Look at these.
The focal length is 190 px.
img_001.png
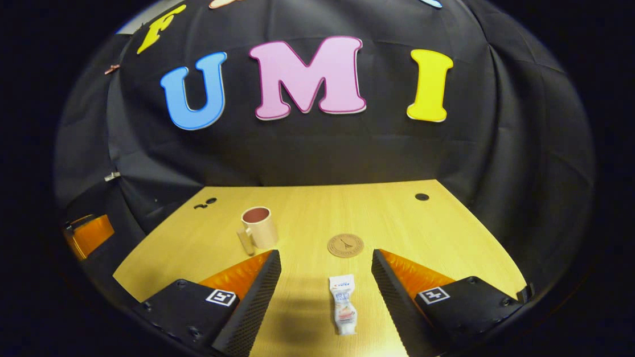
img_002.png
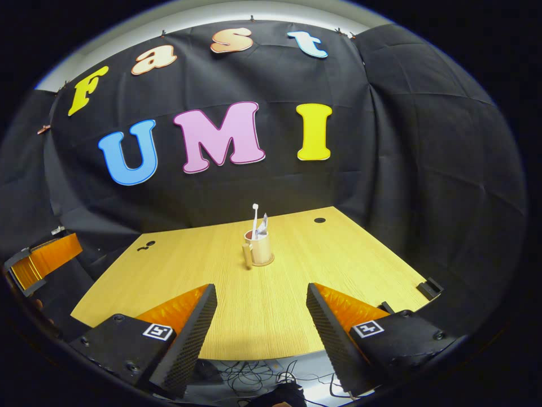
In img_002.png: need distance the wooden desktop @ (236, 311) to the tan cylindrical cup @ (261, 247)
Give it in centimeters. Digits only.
23.4

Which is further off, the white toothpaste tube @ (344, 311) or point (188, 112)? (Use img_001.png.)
point (188, 112)

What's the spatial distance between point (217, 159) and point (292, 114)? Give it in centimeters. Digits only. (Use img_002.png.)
39.6

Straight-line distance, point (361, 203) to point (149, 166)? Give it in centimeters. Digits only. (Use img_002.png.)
106.3

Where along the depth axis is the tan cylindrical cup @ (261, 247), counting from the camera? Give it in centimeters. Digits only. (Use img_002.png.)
54.5

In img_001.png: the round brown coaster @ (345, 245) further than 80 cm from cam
Nope.

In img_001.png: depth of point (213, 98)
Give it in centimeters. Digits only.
50.6

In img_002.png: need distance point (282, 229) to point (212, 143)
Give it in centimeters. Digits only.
50.9

